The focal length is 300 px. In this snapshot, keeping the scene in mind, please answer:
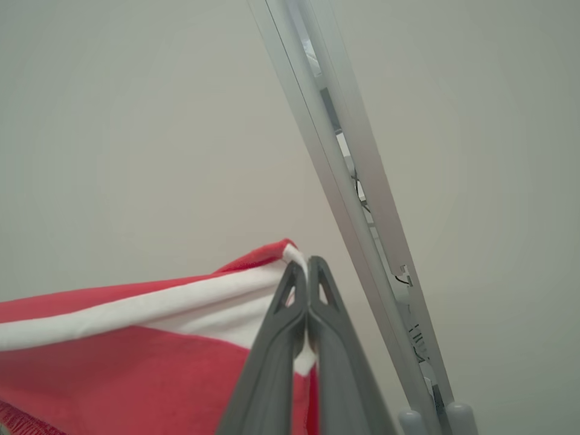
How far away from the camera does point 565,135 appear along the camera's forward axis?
287 mm

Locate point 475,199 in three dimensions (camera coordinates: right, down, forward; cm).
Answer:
(21.7, -2.1, 33.8)

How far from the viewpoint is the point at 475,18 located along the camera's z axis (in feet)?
0.905

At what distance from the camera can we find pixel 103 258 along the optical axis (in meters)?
0.549

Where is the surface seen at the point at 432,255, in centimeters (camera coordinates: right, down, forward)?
(18.5, 5.0, 38.0)

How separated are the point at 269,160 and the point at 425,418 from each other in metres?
0.487

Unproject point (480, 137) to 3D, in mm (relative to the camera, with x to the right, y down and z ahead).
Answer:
(207, -87, 313)

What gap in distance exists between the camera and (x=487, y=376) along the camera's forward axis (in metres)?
0.415

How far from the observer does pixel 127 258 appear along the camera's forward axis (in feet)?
1.744

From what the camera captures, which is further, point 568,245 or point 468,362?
point 468,362

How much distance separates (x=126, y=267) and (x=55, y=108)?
0.910ft

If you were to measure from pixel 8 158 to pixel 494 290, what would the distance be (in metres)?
0.789

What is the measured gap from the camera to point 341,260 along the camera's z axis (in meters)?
0.420

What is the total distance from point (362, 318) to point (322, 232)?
5.78 inches

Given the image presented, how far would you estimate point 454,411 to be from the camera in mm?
456

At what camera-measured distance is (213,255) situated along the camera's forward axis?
0.476m

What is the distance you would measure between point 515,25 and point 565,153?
14.0cm

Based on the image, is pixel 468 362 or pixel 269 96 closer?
pixel 269 96

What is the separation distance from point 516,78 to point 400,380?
439 millimetres

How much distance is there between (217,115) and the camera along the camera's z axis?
15.44 inches

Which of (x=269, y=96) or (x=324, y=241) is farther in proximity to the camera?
(x=324, y=241)
